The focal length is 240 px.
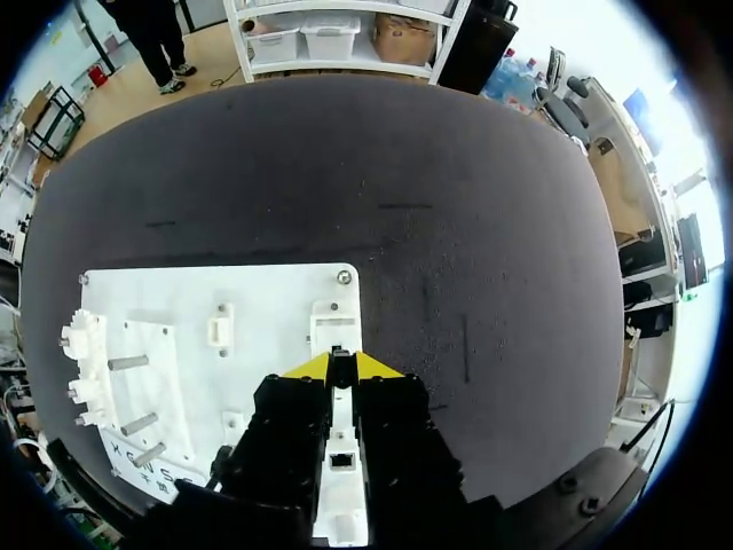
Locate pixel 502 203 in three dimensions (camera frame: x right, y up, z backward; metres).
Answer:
(0.144, 0.062, -0.197)

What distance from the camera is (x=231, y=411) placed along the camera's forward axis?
134 millimetres

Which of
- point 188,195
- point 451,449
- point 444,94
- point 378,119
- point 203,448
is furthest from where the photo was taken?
point 444,94

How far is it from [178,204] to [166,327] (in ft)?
0.351

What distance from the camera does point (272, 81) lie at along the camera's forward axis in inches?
8.15

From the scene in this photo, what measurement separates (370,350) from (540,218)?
0.731ft

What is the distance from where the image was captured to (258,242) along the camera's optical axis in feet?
0.555

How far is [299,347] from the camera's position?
14.9 cm

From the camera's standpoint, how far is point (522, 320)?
176 millimetres

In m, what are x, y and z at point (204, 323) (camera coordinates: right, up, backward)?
(-0.105, -0.040, -0.146)

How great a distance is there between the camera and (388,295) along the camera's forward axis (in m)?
0.170

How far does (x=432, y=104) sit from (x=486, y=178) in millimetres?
105

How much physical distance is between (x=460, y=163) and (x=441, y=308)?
0.140 metres

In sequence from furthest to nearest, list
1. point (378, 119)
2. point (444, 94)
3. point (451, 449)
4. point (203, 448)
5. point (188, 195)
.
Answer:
point (444, 94), point (378, 119), point (188, 195), point (451, 449), point (203, 448)

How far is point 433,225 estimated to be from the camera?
0.605 feet

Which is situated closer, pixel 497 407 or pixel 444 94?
pixel 497 407

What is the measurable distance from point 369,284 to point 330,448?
0.391ft

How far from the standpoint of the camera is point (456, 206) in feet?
0.624

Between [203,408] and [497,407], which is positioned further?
[497,407]

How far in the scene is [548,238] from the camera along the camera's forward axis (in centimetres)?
19.7

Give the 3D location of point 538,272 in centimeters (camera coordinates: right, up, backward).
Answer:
(18.2, -0.4, -18.7)

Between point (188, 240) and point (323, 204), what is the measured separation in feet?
0.380

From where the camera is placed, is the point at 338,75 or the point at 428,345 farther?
the point at 338,75
